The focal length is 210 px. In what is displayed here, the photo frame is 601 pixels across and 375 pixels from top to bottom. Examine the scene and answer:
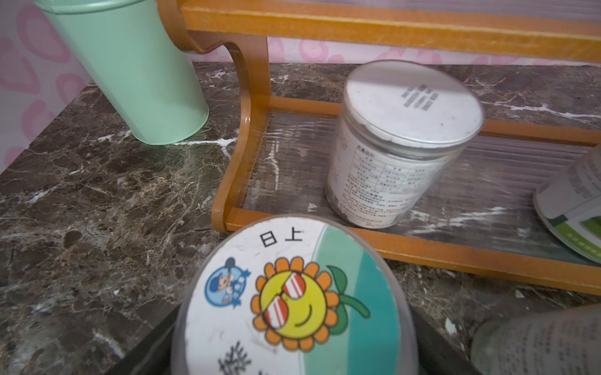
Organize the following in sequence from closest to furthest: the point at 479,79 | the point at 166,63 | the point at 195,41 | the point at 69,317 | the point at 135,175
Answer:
1. the point at 195,41
2. the point at 69,317
3. the point at 166,63
4. the point at 135,175
5. the point at 479,79

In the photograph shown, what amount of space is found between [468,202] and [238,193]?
24.1 cm

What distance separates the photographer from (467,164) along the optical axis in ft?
0.817

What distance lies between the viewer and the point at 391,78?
0.142 meters

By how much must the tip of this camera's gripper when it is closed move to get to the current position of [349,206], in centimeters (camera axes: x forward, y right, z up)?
(8.4, 4.8, 3.5)

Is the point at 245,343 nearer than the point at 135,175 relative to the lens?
Yes

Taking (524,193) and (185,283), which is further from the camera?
(524,193)

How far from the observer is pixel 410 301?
0.572ft

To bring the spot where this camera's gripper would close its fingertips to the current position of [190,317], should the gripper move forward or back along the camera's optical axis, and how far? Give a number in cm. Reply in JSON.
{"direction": "back", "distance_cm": 2.4}

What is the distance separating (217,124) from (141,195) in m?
0.127

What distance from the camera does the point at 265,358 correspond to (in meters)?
0.062

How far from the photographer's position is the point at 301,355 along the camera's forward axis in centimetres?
6.2

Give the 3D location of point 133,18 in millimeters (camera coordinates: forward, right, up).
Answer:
(180, -137, 136)

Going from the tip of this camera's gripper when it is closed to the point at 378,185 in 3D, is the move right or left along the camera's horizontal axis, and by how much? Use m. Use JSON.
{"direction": "right", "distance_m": 0.058}

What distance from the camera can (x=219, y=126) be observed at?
29.2cm

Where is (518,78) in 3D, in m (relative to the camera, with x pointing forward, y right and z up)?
(0.356, 0.382, 0.172)

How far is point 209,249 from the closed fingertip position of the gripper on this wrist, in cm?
12.9

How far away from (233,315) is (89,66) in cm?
26.2

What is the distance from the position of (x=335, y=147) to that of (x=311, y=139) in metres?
0.108

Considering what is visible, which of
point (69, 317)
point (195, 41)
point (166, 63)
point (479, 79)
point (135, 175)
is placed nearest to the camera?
point (195, 41)

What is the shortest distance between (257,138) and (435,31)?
0.192m

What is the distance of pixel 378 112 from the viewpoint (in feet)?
0.401

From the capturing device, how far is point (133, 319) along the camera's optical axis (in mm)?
167

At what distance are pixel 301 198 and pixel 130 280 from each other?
0.556 ft

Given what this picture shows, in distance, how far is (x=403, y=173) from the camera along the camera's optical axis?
13.1 centimetres

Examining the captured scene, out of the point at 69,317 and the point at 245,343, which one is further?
the point at 69,317

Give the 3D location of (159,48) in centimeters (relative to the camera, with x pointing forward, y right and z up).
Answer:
(20.6, -13.2, 12.7)
